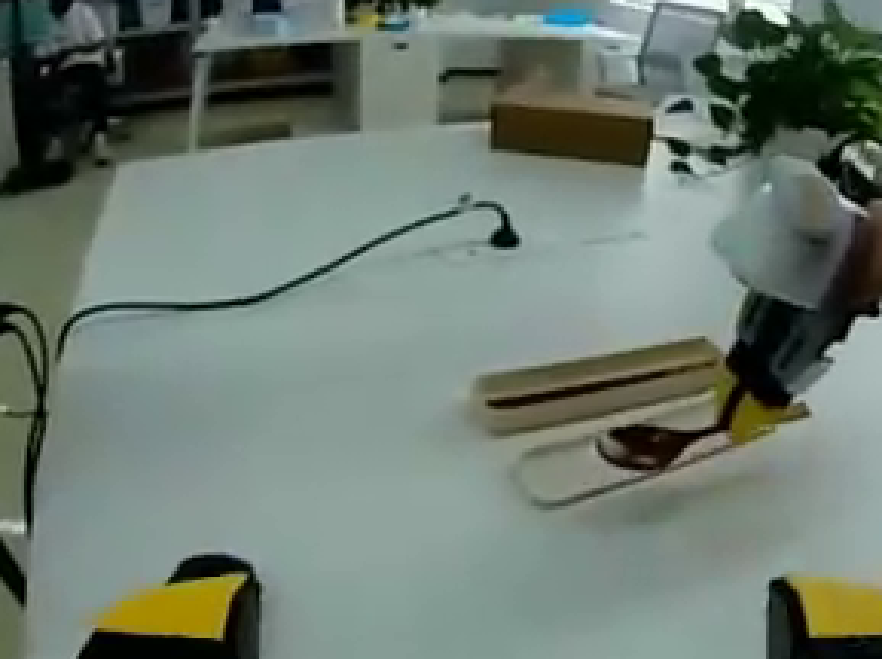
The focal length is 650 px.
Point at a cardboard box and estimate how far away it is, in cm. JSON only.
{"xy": [544, 123], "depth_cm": 118.5}
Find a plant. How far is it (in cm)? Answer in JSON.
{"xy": [828, 71], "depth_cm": 105.5}
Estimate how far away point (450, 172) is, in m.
1.073
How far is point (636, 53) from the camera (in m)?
3.487
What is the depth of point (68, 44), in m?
3.495
